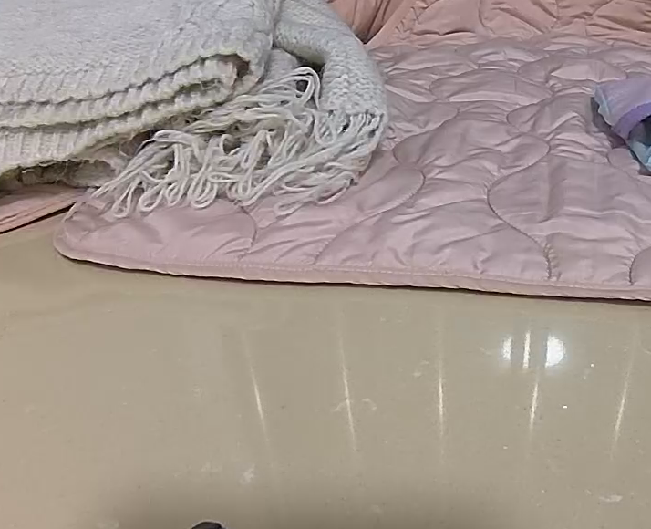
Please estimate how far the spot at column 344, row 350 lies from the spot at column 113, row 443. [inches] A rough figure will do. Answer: About 3 inches, straight-line.
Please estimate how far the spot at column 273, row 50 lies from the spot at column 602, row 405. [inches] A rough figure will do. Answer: About 11 inches, straight-line.
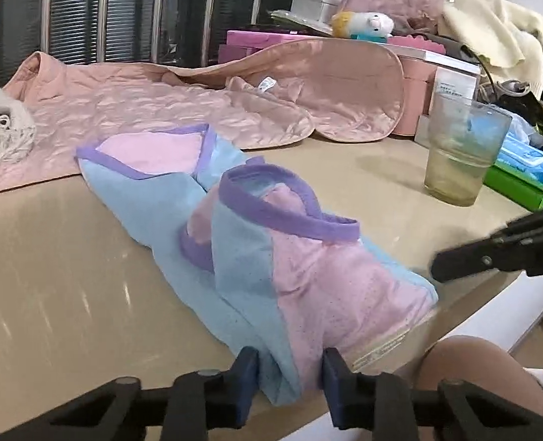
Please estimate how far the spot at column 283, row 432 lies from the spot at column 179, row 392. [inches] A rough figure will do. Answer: About 3 inches, straight-line.
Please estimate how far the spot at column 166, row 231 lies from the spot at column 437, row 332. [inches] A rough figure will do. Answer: About 7 inches, straight-line.
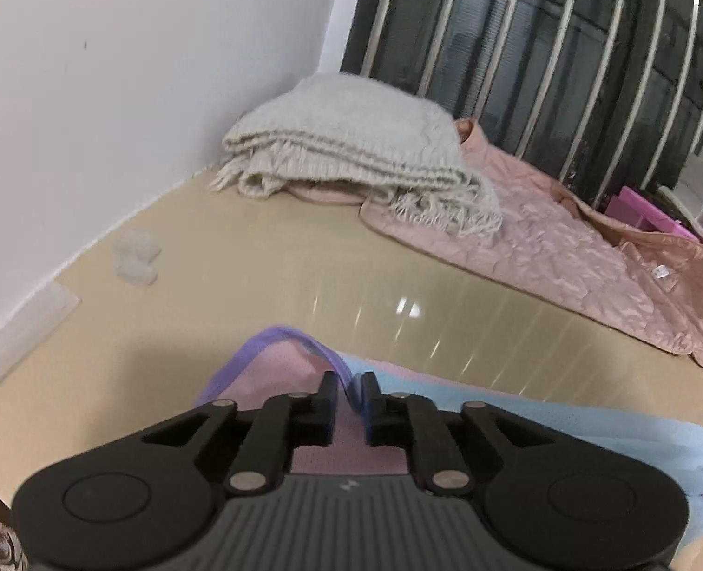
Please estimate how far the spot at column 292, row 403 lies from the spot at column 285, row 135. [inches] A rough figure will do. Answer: About 13 inches, straight-line.
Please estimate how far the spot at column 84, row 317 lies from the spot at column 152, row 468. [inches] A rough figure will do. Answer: About 7 inches, straight-line.
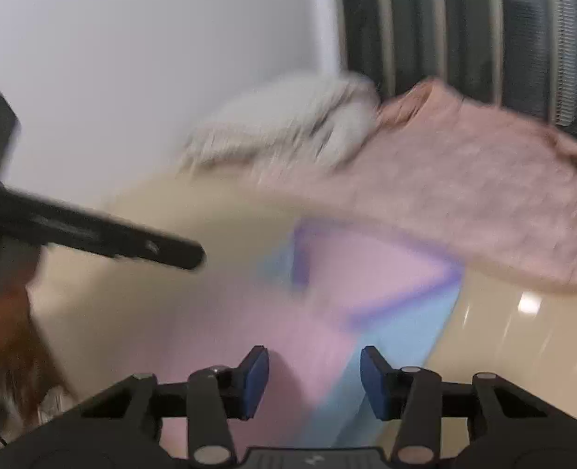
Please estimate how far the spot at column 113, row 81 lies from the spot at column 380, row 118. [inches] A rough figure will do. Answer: About 21 inches, straight-line.
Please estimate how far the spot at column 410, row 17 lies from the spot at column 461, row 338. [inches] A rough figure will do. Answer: About 31 inches, straight-line.
